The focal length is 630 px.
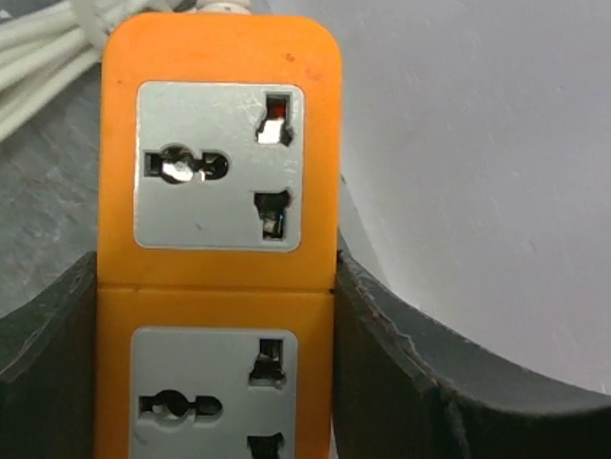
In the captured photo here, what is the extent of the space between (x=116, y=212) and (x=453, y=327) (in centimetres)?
33.6

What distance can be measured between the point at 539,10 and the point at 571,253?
0.407 ft

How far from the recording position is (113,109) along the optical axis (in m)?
0.119

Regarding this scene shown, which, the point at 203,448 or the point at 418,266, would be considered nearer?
the point at 203,448

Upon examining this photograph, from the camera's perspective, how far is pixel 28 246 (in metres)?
0.269

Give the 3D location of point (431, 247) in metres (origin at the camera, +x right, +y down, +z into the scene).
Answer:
(0.075, 0.010, 0.396)

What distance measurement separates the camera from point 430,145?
1.156 feet

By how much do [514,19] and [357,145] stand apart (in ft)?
0.417

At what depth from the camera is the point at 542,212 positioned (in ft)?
1.083

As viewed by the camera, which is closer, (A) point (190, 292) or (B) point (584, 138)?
(A) point (190, 292)

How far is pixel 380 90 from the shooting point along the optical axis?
0.353 metres

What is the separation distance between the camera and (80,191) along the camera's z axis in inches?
11.18

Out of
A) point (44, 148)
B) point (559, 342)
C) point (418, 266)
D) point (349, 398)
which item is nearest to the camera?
point (349, 398)

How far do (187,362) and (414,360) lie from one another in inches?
2.07

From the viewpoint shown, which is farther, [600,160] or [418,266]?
[418,266]

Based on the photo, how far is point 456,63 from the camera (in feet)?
1.026

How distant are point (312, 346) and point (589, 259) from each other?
0.795 ft

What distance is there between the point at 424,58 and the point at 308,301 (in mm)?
229

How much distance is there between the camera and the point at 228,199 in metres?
0.123

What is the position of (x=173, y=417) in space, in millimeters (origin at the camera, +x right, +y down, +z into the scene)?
(-27, 37, 125)

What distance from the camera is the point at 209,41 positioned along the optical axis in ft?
0.395

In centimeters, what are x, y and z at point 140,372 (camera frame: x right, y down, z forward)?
(-3.3, 2.8, 12.3)

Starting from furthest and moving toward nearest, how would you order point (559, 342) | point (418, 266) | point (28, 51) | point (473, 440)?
1. point (418, 266)
2. point (559, 342)
3. point (28, 51)
4. point (473, 440)
